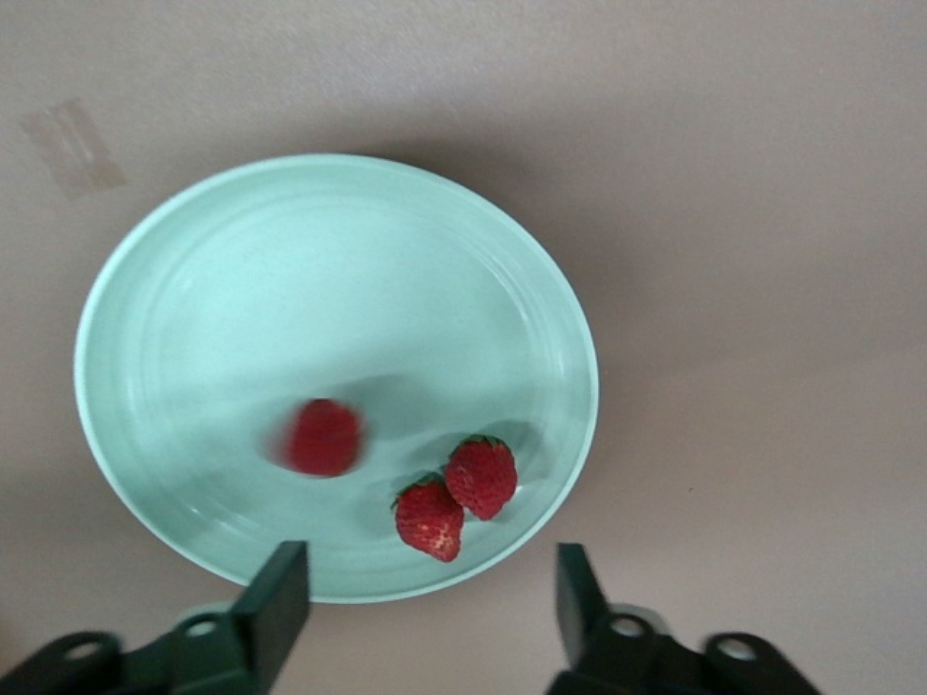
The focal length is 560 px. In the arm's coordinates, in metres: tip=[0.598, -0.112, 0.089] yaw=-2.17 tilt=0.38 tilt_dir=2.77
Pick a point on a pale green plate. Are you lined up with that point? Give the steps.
Pale green plate: pixel (173, 288)
Going straight down, the gripper lands at: (424, 407)
Offset right in the image ≈ -0.089 m
Offset up in the image ≈ 0.061 m
Image right, in the arm's axes = (cos(yaw), sin(yaw)) = (cos(-2.17), sin(-2.17)) = (-0.564, -0.826)
Image up, in the arm's axes = (-sin(yaw), cos(yaw)) = (0.826, -0.564)
Move = offset right × image right + offset up × image up = -0.089 × (-0.564, -0.826) + 0.061 × (0.826, -0.564) = (0.101, 0.039) m
Goal = tip + move = (0.598, -0.112) + (0.101, 0.039) = (0.699, -0.073) m
Distance to move = √(0.101² + 0.039²) = 0.108 m
Lined up (within 0.02 m)? 0.108 ≥ 0.02, so no
